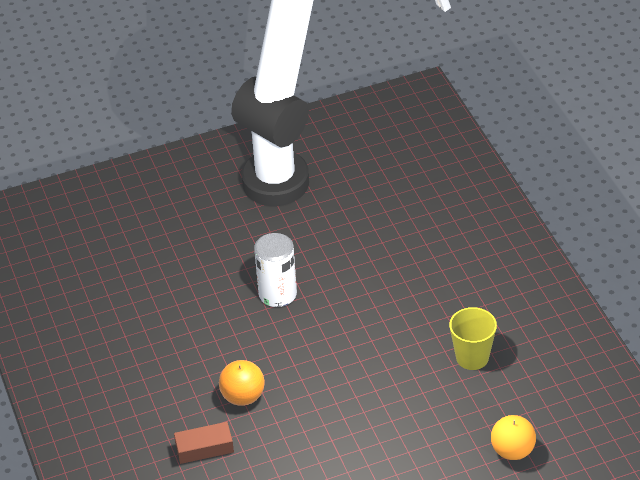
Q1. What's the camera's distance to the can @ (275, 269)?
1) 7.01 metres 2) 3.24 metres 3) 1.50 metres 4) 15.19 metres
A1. 2

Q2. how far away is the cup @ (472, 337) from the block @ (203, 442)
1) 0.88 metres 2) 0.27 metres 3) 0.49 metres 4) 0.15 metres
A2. 3

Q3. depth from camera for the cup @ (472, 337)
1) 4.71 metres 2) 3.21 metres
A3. 2

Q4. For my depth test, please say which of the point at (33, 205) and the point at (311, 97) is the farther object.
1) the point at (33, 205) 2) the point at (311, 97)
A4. 2

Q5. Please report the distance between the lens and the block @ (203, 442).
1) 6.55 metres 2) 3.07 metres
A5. 2

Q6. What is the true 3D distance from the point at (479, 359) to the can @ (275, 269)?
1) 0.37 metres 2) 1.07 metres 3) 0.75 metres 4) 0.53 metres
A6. 1

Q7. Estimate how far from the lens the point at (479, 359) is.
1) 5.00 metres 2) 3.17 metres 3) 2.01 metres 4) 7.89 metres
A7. 2

